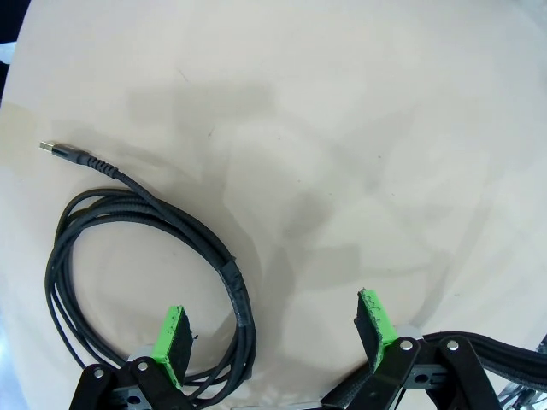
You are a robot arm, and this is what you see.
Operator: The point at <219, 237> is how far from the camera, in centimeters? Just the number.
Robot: 18.1
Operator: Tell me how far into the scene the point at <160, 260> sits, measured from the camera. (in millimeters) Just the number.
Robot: 184
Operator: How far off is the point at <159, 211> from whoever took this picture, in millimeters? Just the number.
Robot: 161
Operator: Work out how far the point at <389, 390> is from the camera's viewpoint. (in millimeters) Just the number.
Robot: 71
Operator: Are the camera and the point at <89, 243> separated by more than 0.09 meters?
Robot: yes
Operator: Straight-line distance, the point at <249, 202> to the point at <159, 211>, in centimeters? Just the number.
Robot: 5.1
